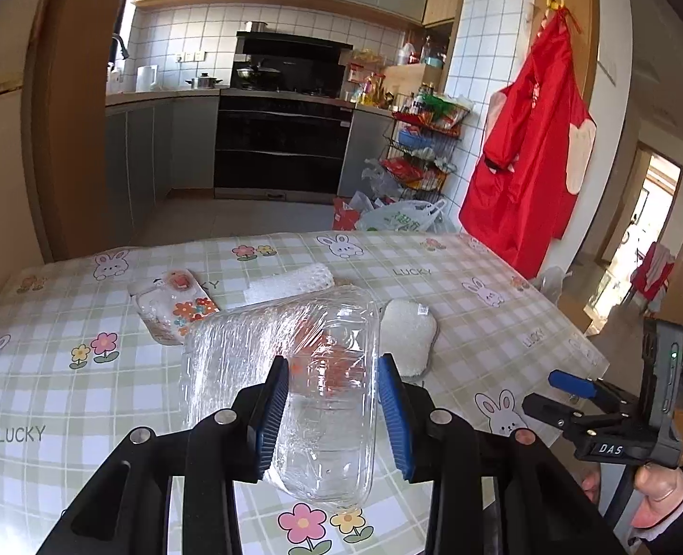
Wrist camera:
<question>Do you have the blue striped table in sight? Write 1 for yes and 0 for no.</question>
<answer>0</answer>
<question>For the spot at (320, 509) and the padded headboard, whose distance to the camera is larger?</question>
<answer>I can't see the padded headboard here.</answer>
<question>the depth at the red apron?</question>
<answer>72.3 cm.</answer>
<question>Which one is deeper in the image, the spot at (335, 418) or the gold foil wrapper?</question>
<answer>I don't see the gold foil wrapper anywhere in the frame.</answer>
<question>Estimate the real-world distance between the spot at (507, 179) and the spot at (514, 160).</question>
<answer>8.0 cm.</answer>
